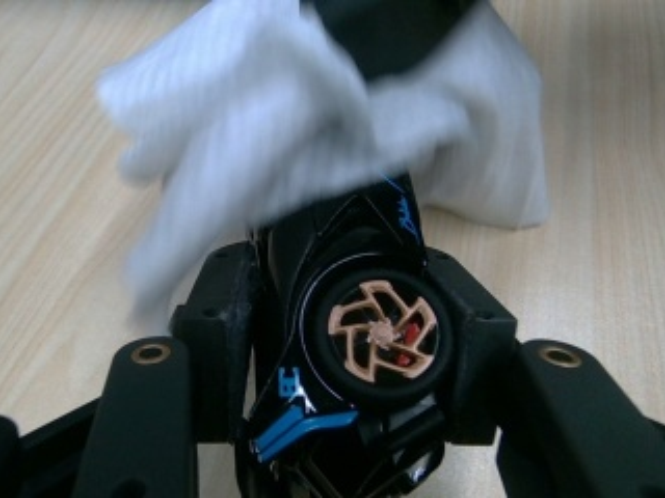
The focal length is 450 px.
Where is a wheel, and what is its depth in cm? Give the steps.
Pixel: (377, 335)
Endpoints: (304, 340), (449, 340)
Apparent span = 449 - 304 = 145 px
True span ≈ 2.4 cm
Depth = focal length * true span / apparent span = 450 * 2.4 / 145 = 7.4 cm
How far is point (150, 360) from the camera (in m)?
0.067
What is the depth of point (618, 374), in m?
0.126
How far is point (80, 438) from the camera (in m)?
0.065
